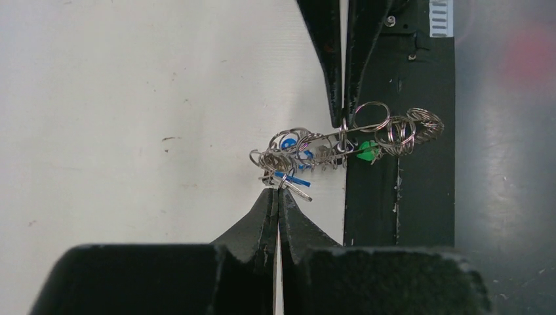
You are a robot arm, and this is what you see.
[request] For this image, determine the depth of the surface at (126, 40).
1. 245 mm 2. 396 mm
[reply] 2
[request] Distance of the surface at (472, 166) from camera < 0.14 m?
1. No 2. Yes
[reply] 1
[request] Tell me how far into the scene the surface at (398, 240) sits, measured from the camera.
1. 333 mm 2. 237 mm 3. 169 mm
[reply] 1
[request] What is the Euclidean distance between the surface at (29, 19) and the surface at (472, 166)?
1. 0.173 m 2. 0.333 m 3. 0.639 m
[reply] 3
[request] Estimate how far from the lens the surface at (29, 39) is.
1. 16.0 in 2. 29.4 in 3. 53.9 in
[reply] 1
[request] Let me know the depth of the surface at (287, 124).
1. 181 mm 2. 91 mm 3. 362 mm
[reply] 3
